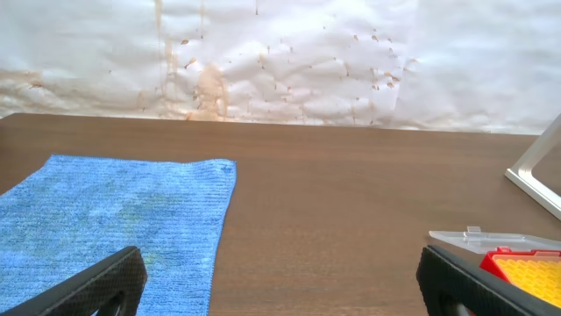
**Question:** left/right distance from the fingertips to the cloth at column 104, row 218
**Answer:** Left 21.7 cm

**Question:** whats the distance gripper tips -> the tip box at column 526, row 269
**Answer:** 30.1 cm

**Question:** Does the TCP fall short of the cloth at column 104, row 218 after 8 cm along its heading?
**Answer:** Yes

